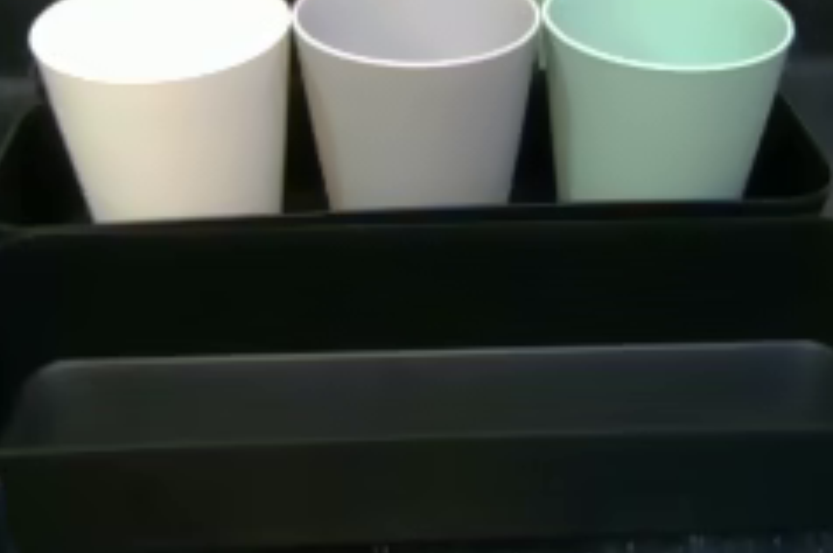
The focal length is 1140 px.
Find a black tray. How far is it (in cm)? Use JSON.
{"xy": [295, 383], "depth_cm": 33.3}
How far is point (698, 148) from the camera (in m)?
0.332
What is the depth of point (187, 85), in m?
0.312
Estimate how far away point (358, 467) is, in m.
0.264
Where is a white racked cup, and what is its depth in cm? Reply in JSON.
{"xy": [155, 47], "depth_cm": 35.7}
